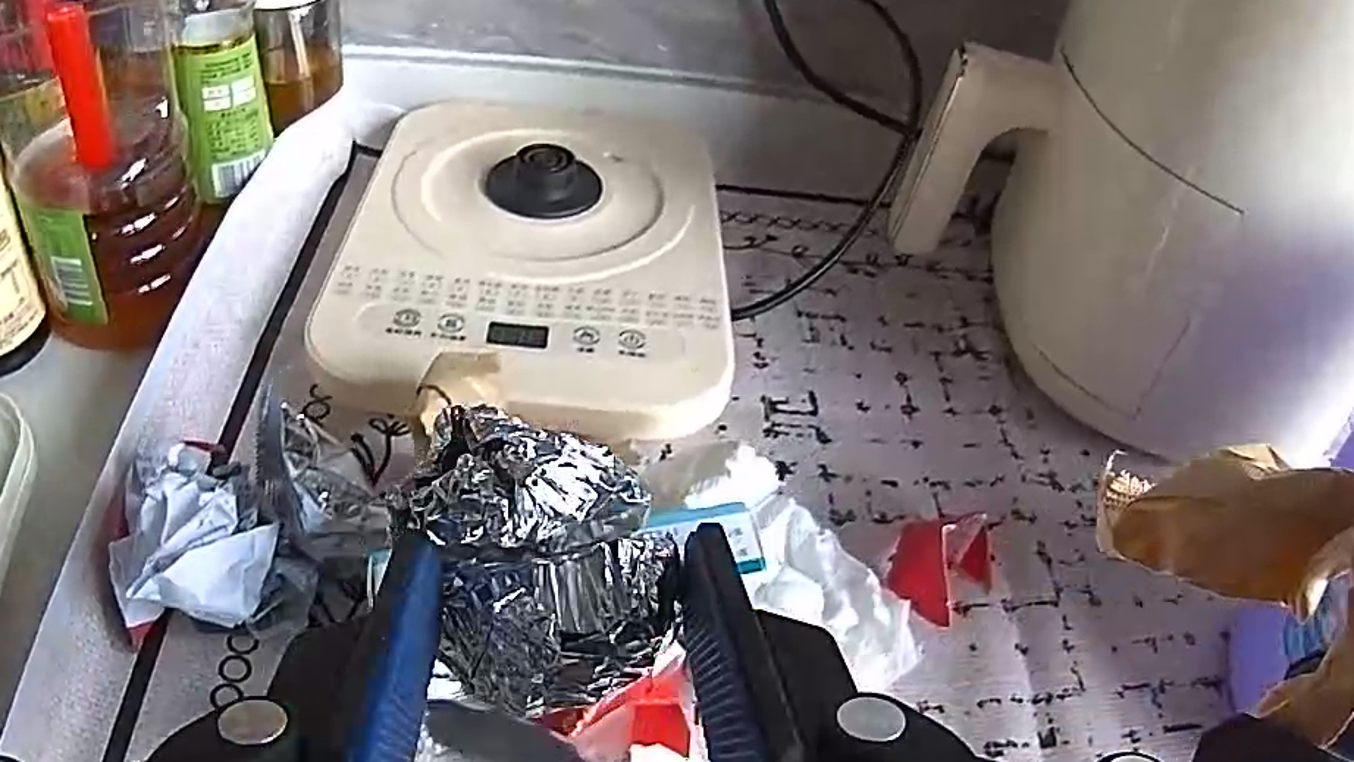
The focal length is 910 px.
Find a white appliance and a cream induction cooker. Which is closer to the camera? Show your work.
White appliance: pixel (1269, 112), depth: about 24.5 cm
Cream induction cooker: pixel (551, 244), depth: about 40.3 cm
Comparison: 24.5 < 40.3
Answer: white appliance
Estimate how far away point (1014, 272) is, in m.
0.394
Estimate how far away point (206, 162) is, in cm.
40.2
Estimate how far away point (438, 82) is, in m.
0.497
